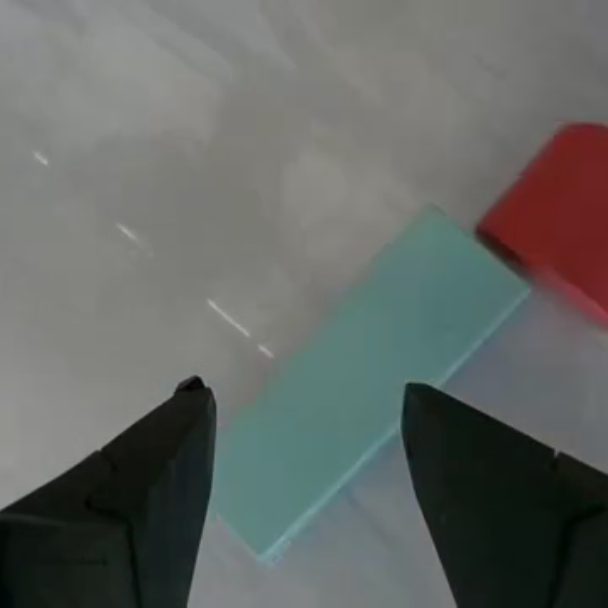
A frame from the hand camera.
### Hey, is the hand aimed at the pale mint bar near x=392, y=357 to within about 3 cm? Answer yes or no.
Yes

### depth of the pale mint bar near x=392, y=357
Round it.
Around 12 cm

